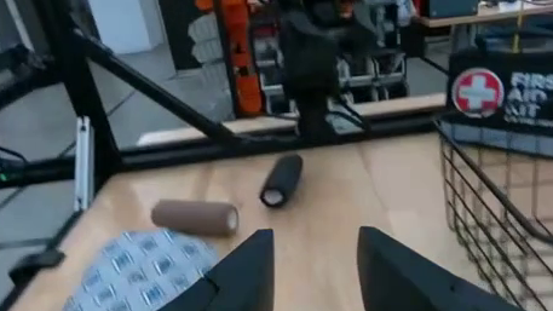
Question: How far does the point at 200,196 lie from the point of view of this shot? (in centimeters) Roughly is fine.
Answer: It's roughly 56 centimeters from the lens.

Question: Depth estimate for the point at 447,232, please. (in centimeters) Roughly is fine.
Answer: 41 centimeters or so.

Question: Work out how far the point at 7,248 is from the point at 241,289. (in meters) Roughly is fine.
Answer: Close to 2.37 meters.

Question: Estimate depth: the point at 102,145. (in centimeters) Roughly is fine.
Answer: About 65 centimeters.

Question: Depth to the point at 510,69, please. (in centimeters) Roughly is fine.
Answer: I'd say 51 centimeters.

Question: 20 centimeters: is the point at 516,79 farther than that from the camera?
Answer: yes

